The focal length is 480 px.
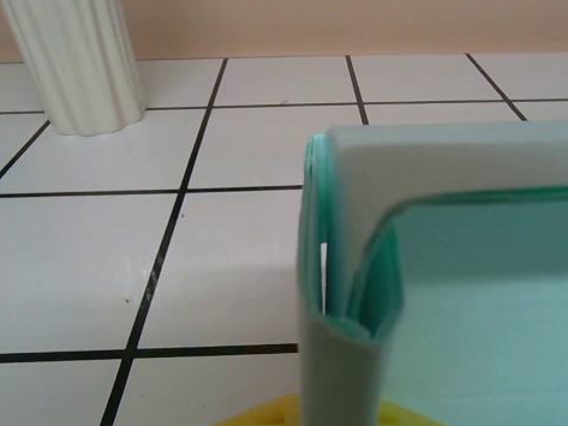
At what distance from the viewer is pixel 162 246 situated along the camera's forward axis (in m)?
0.21

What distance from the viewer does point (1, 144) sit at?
0.29m

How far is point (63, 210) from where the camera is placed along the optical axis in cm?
23.3

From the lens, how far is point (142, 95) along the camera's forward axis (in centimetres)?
31.8

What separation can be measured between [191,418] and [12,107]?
0.926 feet

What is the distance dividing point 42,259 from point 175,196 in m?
0.07

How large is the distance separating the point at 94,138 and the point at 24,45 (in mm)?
58

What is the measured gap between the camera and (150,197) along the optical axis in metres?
0.24

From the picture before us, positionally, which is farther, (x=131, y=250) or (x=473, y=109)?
(x=473, y=109)

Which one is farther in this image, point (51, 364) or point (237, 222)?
point (237, 222)

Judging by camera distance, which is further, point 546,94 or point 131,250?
point 546,94

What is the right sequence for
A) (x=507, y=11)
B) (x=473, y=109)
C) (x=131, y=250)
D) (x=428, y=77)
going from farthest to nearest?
1. (x=507, y=11)
2. (x=428, y=77)
3. (x=473, y=109)
4. (x=131, y=250)

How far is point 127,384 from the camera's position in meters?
0.15

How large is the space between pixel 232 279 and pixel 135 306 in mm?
37

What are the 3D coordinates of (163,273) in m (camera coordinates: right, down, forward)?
(-0.048, 0.024, 0.193)

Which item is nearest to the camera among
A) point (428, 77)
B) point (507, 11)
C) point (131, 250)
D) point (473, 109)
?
point (131, 250)

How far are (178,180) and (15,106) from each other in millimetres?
164

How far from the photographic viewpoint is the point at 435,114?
0.30 meters

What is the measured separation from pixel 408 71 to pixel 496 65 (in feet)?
0.23

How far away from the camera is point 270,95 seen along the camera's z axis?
1.099 ft

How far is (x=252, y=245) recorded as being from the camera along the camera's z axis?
20.4cm

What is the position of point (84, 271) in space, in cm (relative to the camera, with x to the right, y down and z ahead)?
(-8.0, 2.4, 19.6)

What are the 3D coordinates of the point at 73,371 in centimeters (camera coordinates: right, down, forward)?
(-6.8, 5.2, 15.6)
